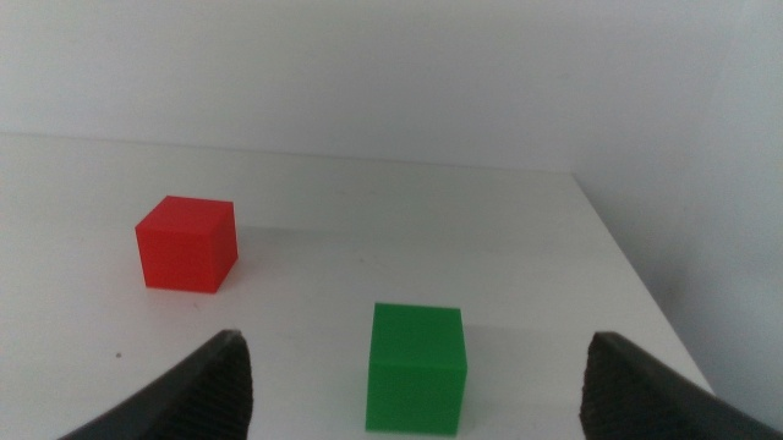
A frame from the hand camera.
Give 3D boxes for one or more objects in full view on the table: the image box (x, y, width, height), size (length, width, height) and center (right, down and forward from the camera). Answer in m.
green cube: [366, 303, 101, 132], [0.049, 0.045, 0.052], [0.012, 0.085, 0.306] m

